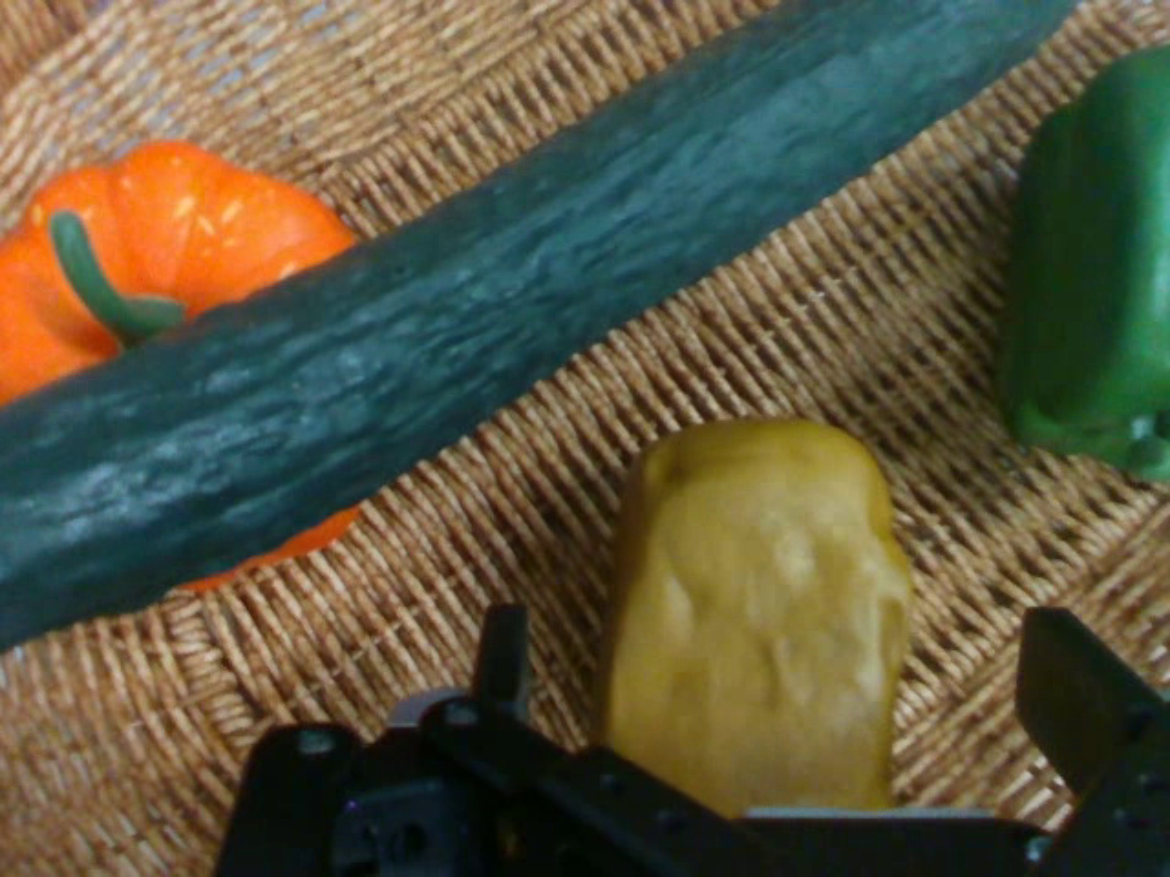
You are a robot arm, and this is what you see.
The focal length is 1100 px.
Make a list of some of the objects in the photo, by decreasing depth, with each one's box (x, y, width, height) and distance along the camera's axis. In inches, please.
1. brown wicker basket: [0, 0, 1170, 875], 8.6 in
2. green bell pepper: [998, 48, 172, 433], 8.0 in
3. orange pumpkin: [0, 141, 356, 449], 7.4 in
4. yellow potato: [598, 420, 314, 397], 7.3 in
5. dark green cucumber: [0, 0, 1075, 647], 5.7 in

